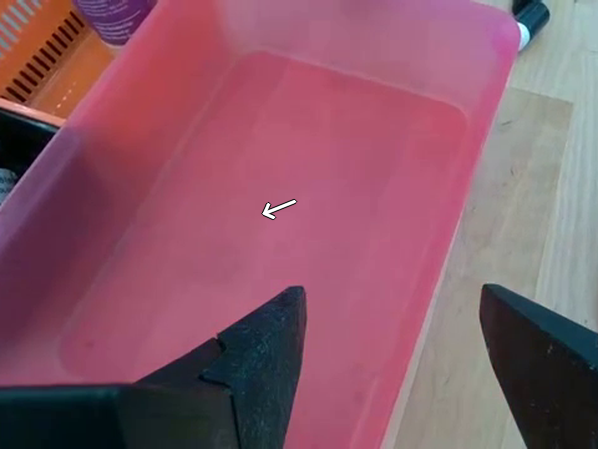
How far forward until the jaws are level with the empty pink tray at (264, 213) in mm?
131

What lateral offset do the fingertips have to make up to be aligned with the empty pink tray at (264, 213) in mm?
63 left

